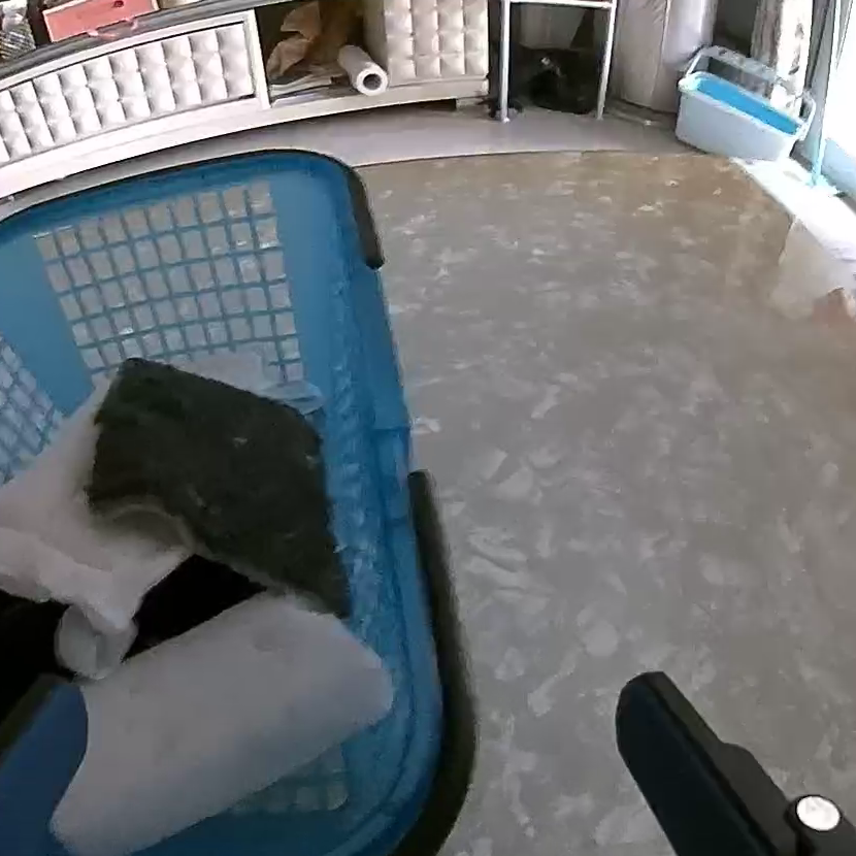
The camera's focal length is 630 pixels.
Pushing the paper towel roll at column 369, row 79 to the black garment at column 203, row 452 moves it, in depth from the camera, closer
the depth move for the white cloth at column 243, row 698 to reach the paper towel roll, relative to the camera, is farther
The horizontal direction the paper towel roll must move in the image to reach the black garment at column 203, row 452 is left.
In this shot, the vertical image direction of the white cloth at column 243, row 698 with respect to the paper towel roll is down.
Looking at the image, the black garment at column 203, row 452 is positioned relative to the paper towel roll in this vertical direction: down.
